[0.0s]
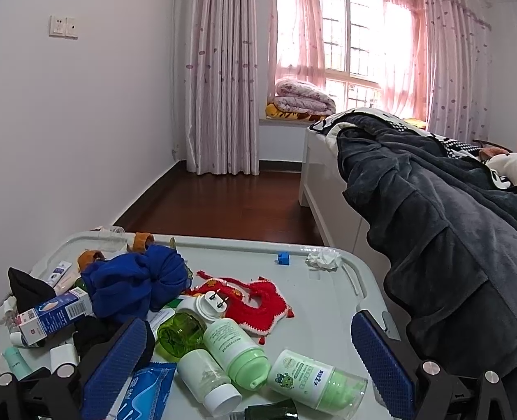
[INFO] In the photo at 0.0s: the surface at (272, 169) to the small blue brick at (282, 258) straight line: 175.6 centimetres
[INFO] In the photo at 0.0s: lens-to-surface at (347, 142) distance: 71.6 centimetres
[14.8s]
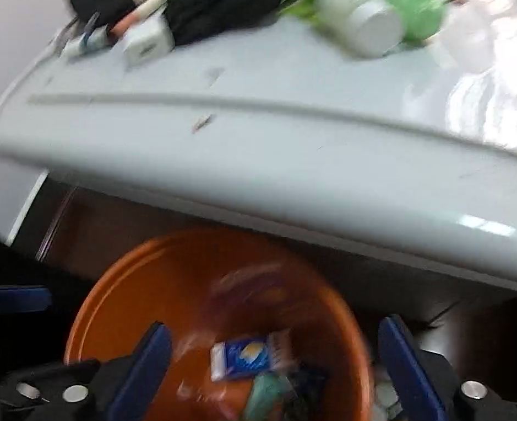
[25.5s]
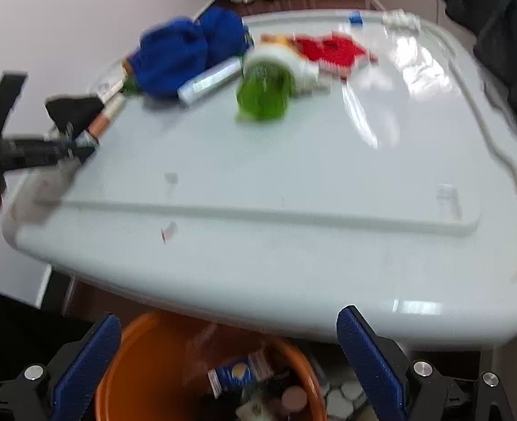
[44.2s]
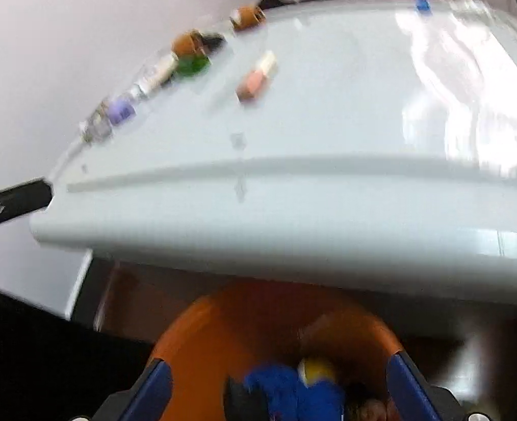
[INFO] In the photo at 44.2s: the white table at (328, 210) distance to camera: 17.3 centimetres
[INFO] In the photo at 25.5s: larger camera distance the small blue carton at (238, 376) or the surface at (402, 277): the small blue carton at (238, 376)
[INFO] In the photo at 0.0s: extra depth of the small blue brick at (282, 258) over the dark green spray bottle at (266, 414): 24.2 centimetres
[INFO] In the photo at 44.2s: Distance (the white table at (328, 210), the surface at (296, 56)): 23.0 centimetres
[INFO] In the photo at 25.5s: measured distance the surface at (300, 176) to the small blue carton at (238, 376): 35.7 centimetres
